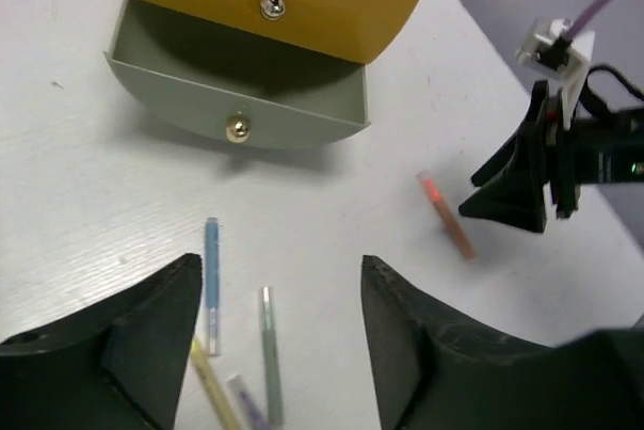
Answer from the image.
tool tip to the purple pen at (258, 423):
0.24 m
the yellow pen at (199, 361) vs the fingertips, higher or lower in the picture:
lower
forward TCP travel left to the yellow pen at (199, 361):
0.04 m
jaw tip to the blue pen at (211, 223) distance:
0.24 m
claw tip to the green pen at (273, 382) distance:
0.24 m
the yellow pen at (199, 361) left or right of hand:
left
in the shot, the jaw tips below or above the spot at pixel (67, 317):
above
